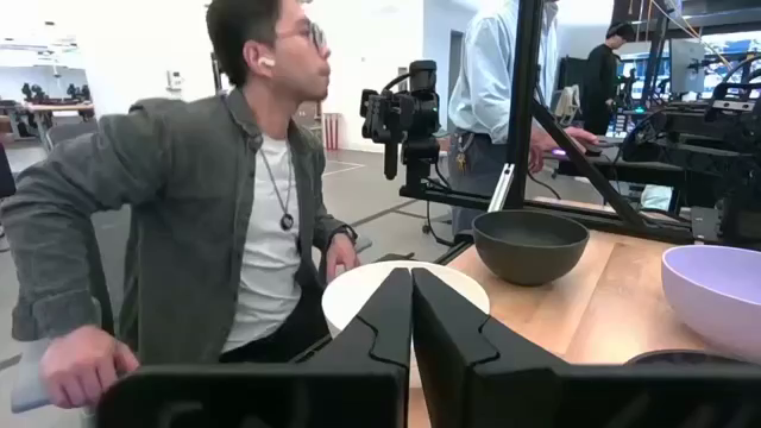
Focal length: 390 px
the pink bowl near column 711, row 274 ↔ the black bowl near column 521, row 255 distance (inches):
8.4
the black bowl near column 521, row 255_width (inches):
5.0
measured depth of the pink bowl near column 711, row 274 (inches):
17.4
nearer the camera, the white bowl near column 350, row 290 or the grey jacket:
white bowl
